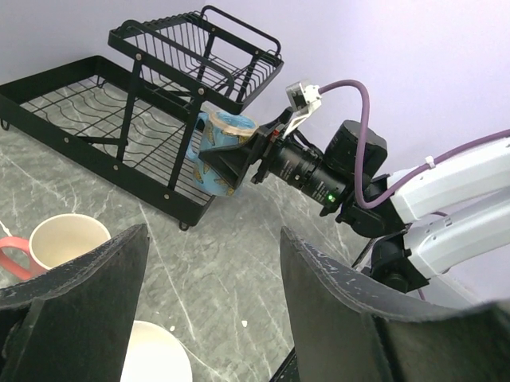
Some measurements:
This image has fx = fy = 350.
**Seen from the wrist camera, should the robot steer its gripper left or right to approach the pink mug near [61, 242]?**
left

**If the arm is centered on the blue mug near [210, 181] and needs to be centered on the pink mug near [61, 242], does it move left or right in the camera view?**
left

**Discarding the one that sits lower in the picture, which of the pink mug near [61, 242] or the blue mug near [210, 181] is kept?**
the blue mug

